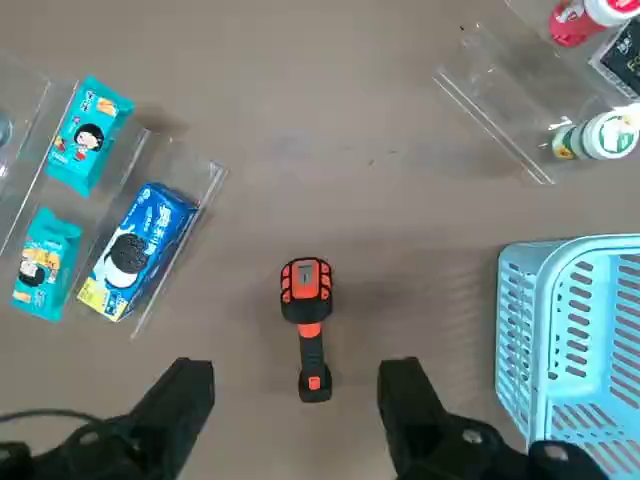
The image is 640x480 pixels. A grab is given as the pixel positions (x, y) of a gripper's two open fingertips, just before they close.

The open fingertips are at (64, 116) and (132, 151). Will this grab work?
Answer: Yes

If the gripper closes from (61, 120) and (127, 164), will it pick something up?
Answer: Yes

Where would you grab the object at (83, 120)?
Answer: [[69, 101], [134, 148]]

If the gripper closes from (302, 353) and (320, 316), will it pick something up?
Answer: No

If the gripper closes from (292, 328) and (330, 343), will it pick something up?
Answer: Yes

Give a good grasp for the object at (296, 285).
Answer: [[292, 335], [329, 332]]

